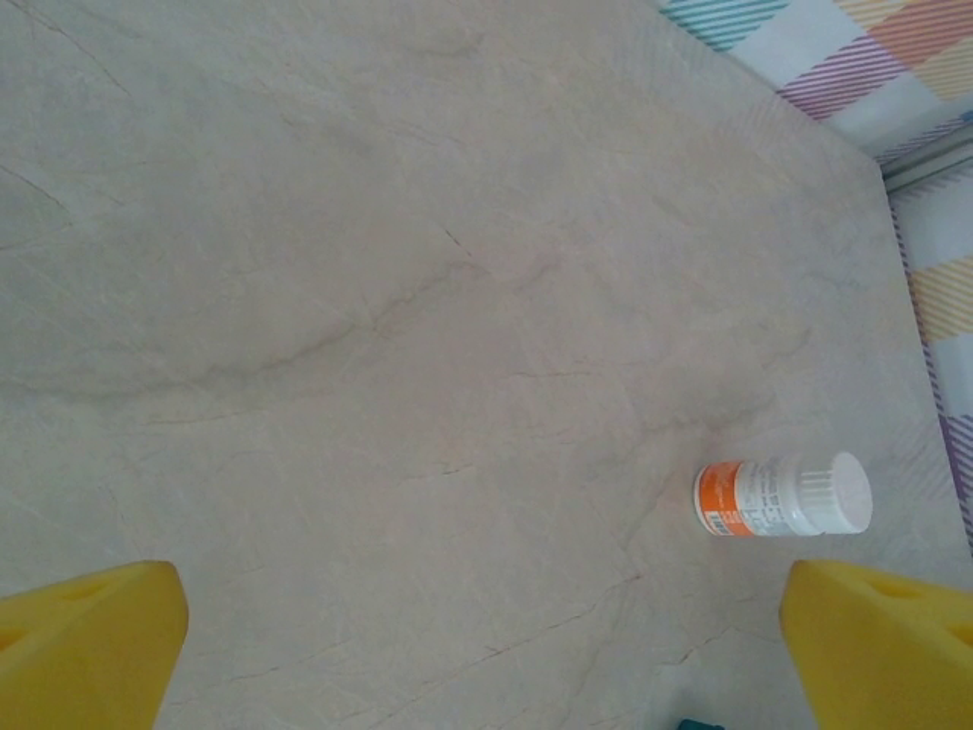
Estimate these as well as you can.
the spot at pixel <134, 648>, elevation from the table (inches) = 5.0
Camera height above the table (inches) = 9.0
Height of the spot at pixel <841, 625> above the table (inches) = 7.2
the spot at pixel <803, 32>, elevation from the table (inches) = 1.9
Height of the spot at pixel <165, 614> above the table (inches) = 4.8
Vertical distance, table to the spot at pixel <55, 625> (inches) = 5.5
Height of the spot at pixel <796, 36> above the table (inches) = 1.7
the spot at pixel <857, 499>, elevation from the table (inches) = 3.2
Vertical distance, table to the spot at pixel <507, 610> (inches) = 0.0
